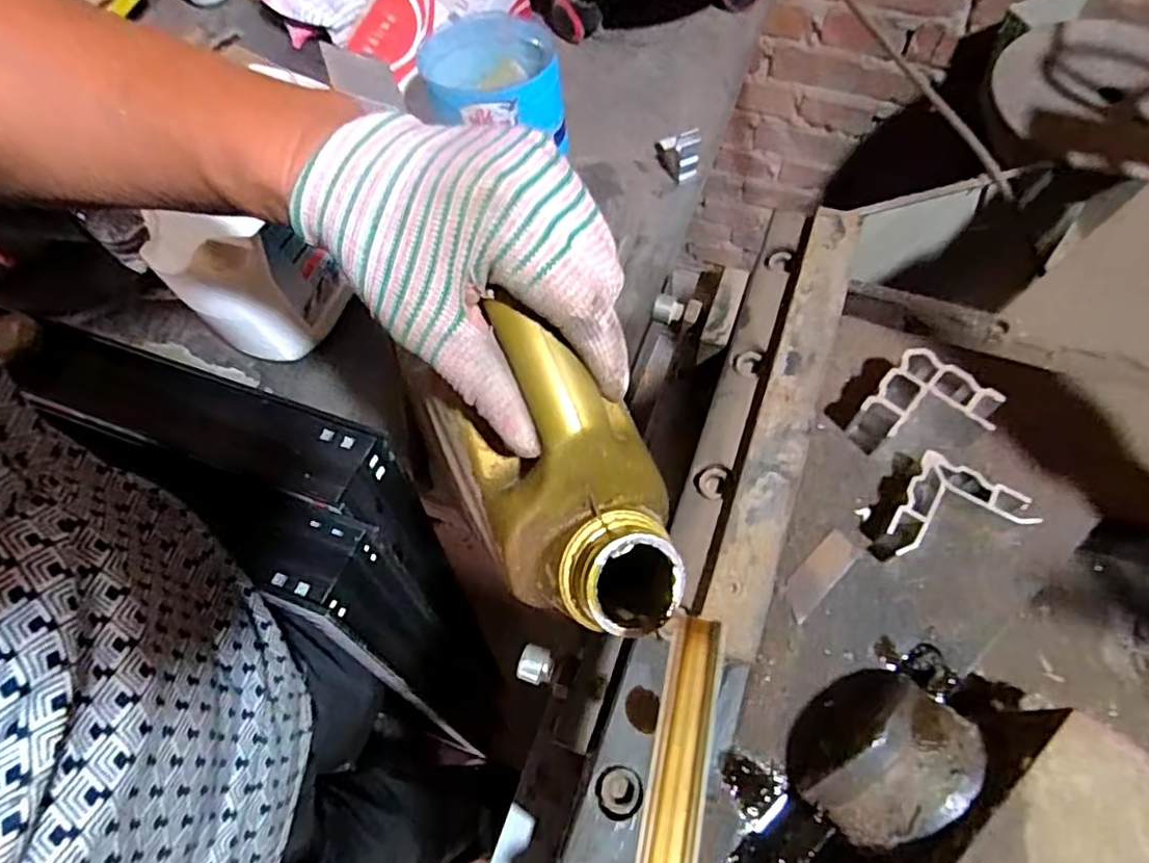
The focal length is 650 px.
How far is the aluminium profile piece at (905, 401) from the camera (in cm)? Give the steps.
Edges: (860, 403), (1004, 402)
Real size: about 7.5 cm
Size in pixels = sqrt((1004 - 860)^2 + (403 - 402)^2) = 144 px
Distance from the camera = focal length * real size / size in pixels = 650 * 7.5 / 144 = 33.9 cm
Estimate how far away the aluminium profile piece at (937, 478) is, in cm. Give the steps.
Edges: (861, 534), (1026, 495)
Real size: about 8.4 cm
Size in pixels = sqrt((1026 - 861)^2 + (534 - 495)^2) = 170 px
Distance from the camera = focal length * real size / size in pixels = 650 * 8.4 / 170 = 32.1 cm
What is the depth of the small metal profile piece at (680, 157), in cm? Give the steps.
Edges: (678, 133), (678, 184)
Real size: about 5.0 cm
Size in pixels = 184 - 133 = 51 px
Distance from the camera = focal length * real size / size in pixels = 650 * 5.0 / 51 = 63.7 cm
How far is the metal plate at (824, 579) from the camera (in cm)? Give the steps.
Edges: (861, 546), (795, 623)
Real size: about 5.0 cm
Size in pixels = sqrt((861 - 795)^2 + (623 - 546)^2) = 101 px
Distance from the camera = focal length * real size / size in pixels = 650 * 5.0 / 101 = 32.2 cm
